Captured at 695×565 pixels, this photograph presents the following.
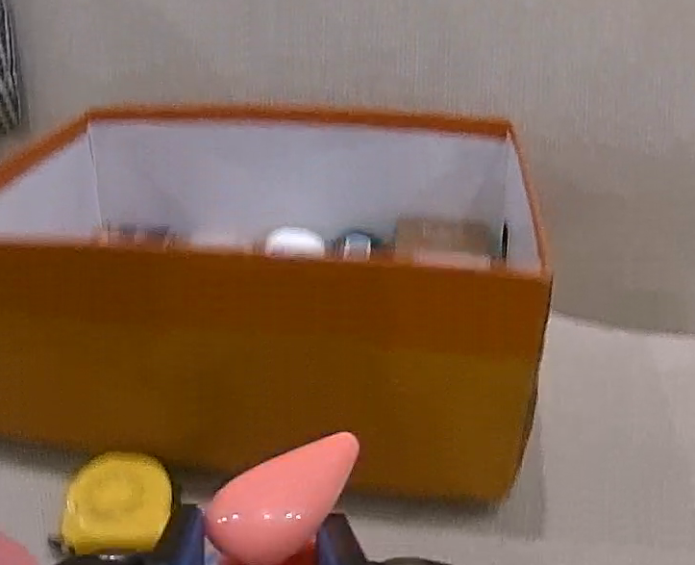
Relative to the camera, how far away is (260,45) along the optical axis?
1.528 ft

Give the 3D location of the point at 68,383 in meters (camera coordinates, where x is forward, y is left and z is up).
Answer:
(0.307, 0.128, -0.045)

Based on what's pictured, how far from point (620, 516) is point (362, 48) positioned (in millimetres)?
326

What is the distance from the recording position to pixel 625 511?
1.080 ft

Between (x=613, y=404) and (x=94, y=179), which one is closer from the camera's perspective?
(x=613, y=404)

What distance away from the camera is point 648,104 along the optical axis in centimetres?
43.6

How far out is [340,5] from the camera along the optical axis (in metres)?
0.453

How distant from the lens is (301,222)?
490 millimetres

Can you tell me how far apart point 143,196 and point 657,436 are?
0.377 meters

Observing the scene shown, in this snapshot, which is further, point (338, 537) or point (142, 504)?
point (142, 504)

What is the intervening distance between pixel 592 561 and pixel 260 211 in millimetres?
313

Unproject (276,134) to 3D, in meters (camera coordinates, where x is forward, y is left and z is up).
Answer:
(0.460, 0.045, 0.098)

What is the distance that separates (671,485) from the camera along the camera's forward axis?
0.339m

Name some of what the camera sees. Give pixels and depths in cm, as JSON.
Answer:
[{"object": "drop-shaped cap", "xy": [276, 555], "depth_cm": 11.3}, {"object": "grey sofa", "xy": [660, 478], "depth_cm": 34.3}, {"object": "yellow tape measure", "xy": [117, 502], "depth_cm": 31.0}, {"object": "box", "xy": [228, 363], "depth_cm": 28.2}]

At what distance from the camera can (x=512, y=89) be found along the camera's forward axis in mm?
448

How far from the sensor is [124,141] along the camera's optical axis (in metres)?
0.477

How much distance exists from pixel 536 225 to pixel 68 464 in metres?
0.271

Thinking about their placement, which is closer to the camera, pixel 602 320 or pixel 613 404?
pixel 613 404
